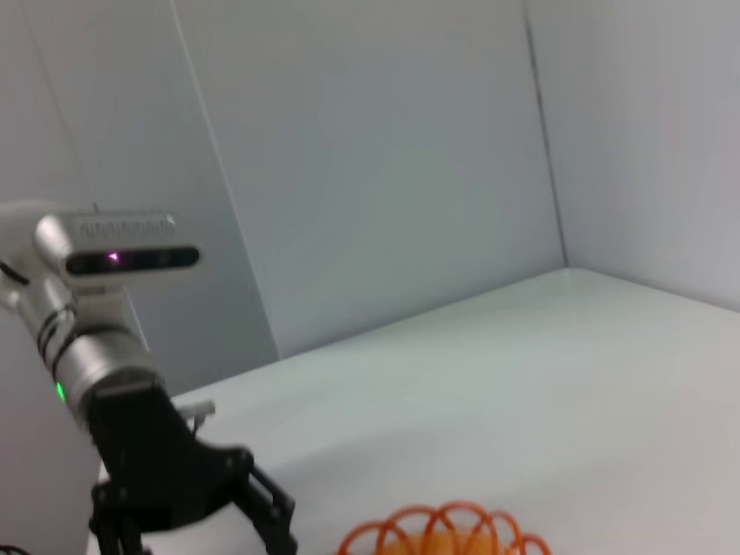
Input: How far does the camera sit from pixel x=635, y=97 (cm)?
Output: 72.3 centimetres or so.
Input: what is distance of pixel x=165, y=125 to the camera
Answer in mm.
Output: Somewhere near 1040 millimetres.
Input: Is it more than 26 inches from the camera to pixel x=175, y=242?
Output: No.
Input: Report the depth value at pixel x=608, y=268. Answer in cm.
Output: 84.7 centimetres from the camera.
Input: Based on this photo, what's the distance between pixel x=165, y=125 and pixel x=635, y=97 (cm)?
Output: ~65.9 centimetres
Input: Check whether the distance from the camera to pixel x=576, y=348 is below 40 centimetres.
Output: No.
